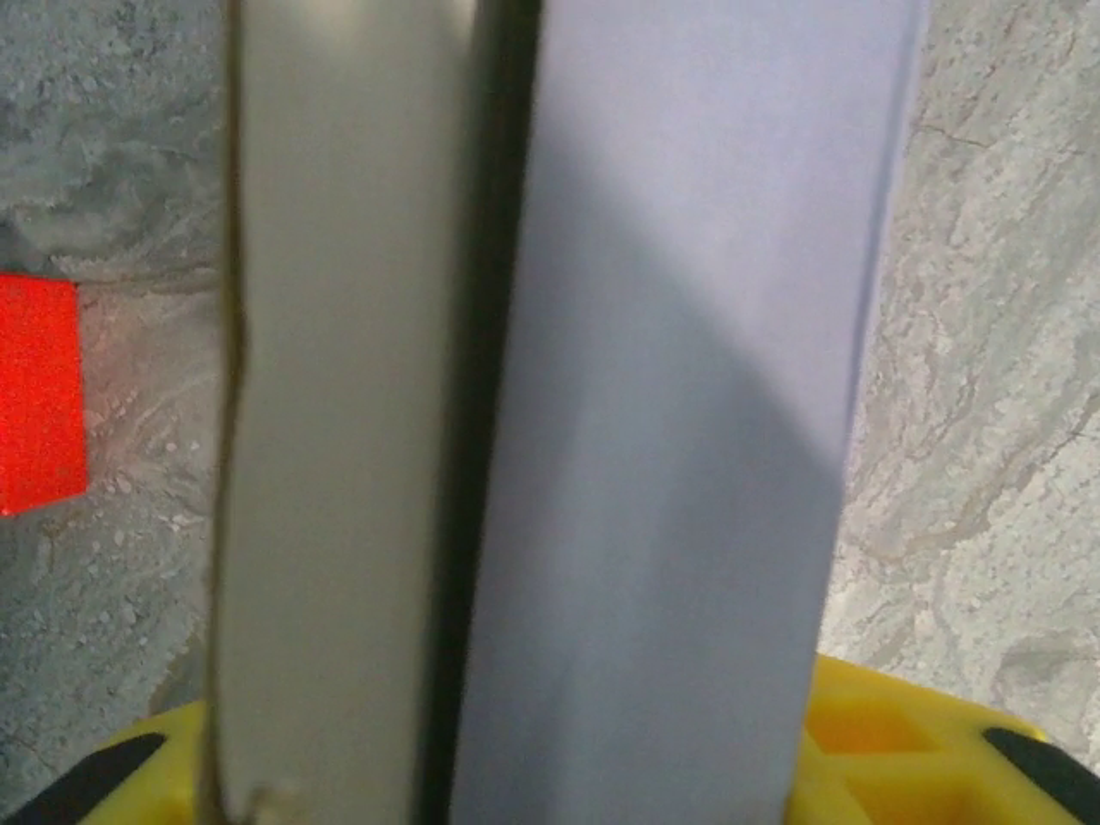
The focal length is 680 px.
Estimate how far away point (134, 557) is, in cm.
19.5
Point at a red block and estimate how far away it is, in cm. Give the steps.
Position in the image: (38, 392)
Edges: (43, 279), (43, 504)
Apparent size = 504 − 279 = 225 px
Real size ≈ 5.9 cm
Distance from the camera = focal length × real size / apparent size = 680 × 5.9 / 225 = 17.8 cm
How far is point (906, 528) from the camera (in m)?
0.187
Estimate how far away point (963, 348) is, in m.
0.182
